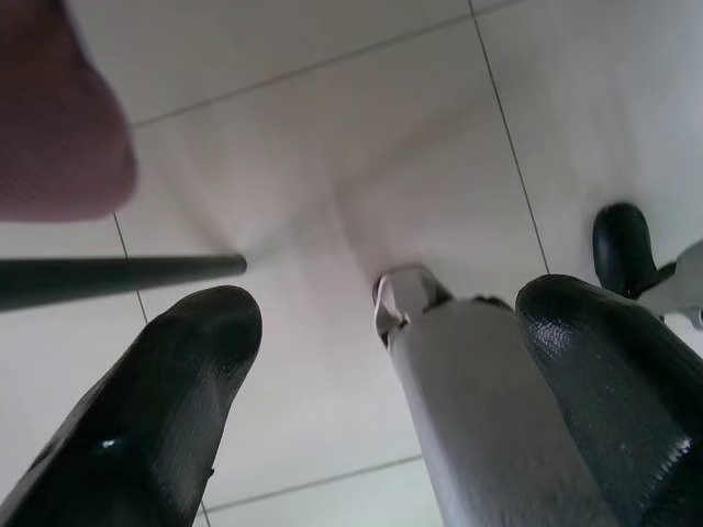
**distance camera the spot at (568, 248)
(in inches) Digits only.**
24.2

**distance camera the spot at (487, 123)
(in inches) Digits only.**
23.9

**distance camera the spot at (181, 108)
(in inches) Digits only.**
24.5

